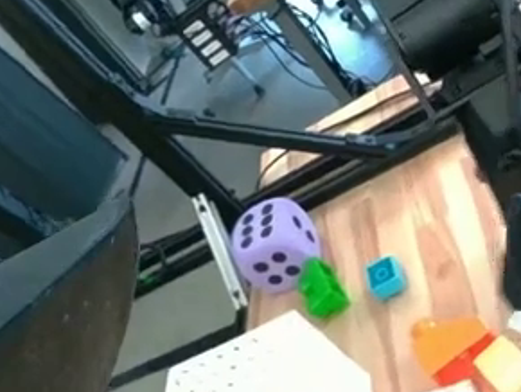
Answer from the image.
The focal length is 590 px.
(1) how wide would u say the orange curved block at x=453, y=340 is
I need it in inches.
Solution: ~1.5 inches
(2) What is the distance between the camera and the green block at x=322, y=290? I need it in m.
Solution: ~0.619 metres
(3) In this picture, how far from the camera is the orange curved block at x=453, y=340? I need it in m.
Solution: ~0.480 metres
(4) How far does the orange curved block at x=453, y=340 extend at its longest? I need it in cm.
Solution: ~6.0 centimetres
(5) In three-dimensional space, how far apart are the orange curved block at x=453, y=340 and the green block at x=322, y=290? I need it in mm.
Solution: ~171 millimetres
